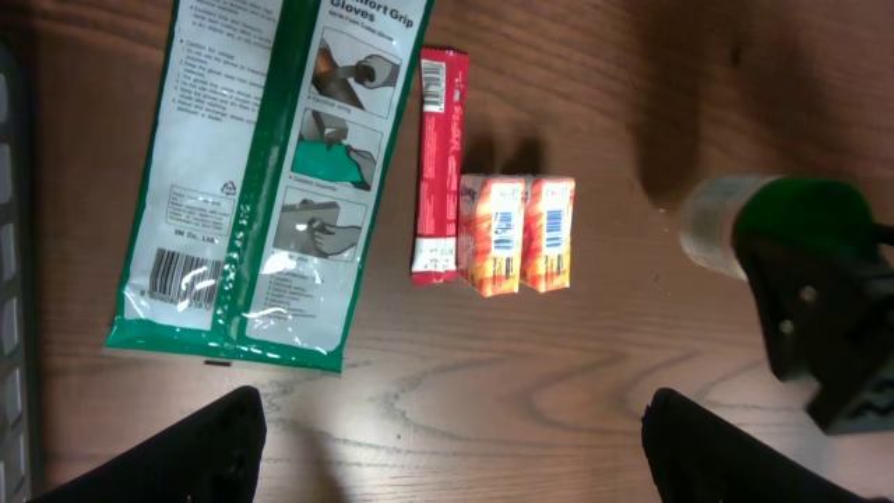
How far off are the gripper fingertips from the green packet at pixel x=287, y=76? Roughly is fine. 9 in.
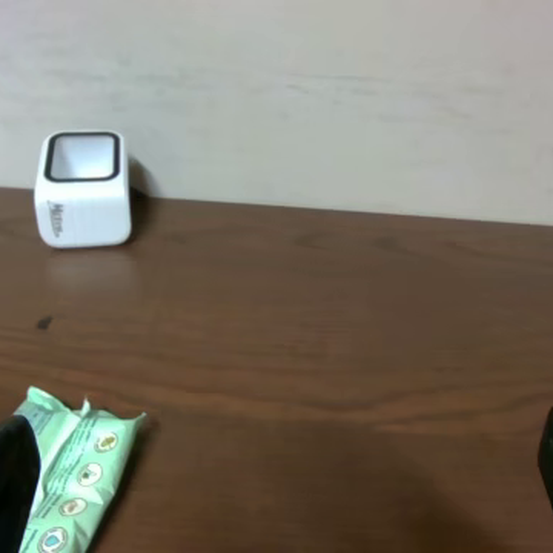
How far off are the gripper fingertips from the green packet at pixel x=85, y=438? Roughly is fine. 8 in.
